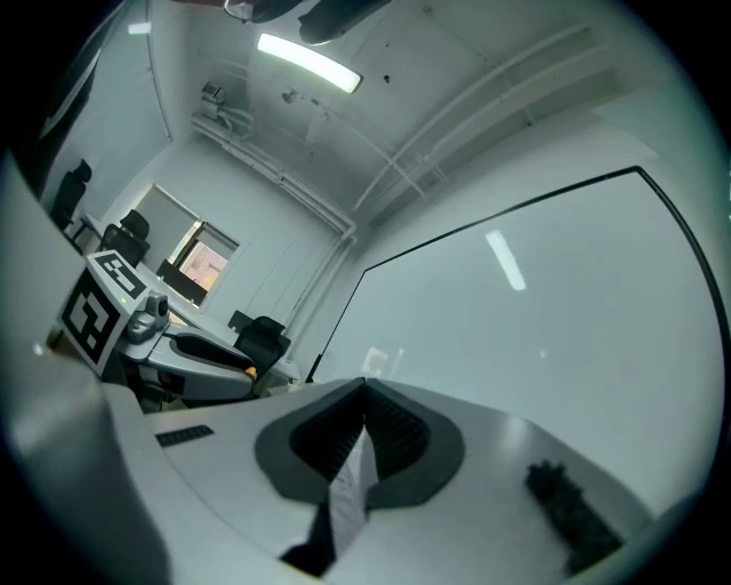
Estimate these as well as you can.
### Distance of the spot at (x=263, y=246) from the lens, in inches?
87.7in.

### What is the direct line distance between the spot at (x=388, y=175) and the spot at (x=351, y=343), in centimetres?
262.6cm.

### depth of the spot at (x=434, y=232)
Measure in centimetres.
132.8cm.

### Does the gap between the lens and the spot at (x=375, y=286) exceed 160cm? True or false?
False.

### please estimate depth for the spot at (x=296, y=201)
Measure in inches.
99.9in.

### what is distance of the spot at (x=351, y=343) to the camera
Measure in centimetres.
69.0cm.

